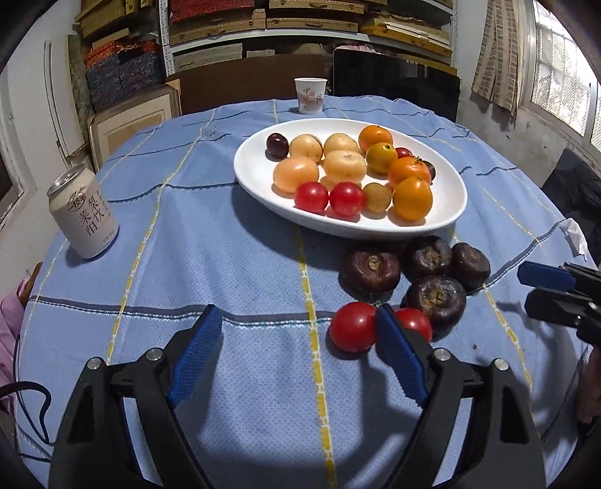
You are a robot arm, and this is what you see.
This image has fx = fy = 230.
Distance between the point at x=329, y=263 and the point at x=259, y=445 please
(Unit: cm) Leave out the unit.
Answer:
13.6
What is the distance between the camera and the point at x=257, y=119, in cm? Leave out the unit.
Answer:
43.4
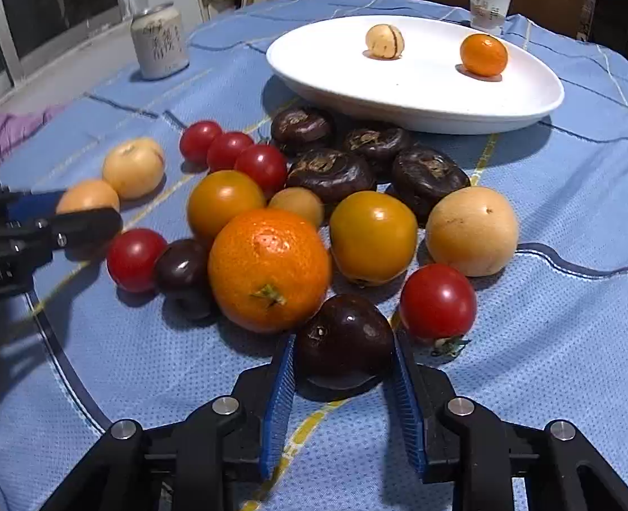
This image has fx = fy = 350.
Distance between the point at x=501, y=262 and the point at x=503, y=222 please
(Unit: cm) Leave out the unit.
Answer:
1.8
What is the distance between the camera and the point at x=376, y=213, in cm? Leave out the unit.
Answer:
13.0
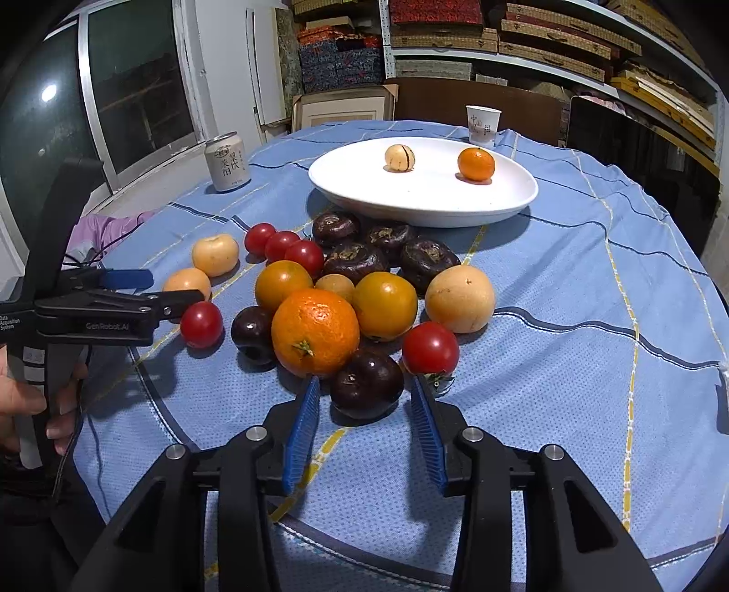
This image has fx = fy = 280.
Distance between the point at x=469, y=297 and the point at x=500, y=138 please
(Unit: cm) Leave out the unit.
Answer:
61.0
What is the distance between the camera and the point at x=454, y=109, in cm? Leave out the unit.
Answer:
105.9
